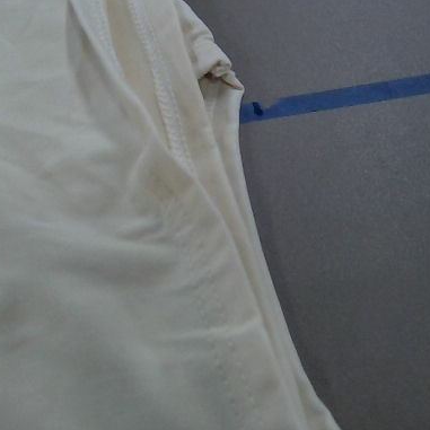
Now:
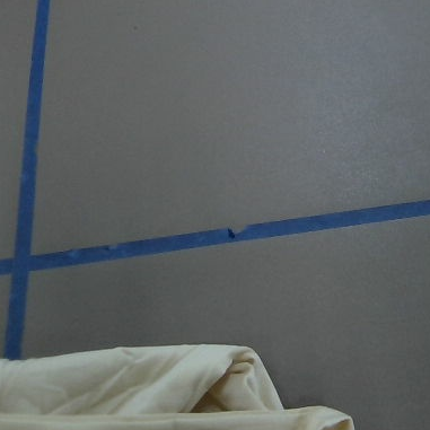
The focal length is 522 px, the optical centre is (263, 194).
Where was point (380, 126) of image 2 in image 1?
out of view
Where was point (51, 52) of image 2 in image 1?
out of view
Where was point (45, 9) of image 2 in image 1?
out of view
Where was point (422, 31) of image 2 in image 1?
out of view
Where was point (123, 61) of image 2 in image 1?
out of view
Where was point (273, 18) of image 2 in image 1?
out of view
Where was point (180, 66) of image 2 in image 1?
out of view
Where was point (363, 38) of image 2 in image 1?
out of view
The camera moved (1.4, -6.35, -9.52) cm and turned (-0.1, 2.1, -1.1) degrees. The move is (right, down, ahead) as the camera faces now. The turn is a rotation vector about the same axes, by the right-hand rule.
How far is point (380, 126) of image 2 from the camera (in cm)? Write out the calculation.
Same point in image 1: out of view, so can't triangulate
Depth by eye: about 35.2 cm
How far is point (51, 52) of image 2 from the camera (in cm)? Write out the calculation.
Same point in image 1: out of view, so can't triangulate
Depth by eye: about 39.6 cm
